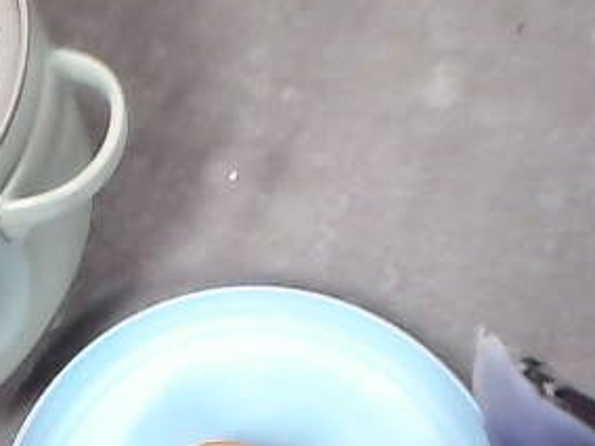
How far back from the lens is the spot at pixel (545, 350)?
Approx. 41.5 cm
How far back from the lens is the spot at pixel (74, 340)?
Approx. 41.4 cm
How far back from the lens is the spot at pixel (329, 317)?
Approx. 39.8 cm
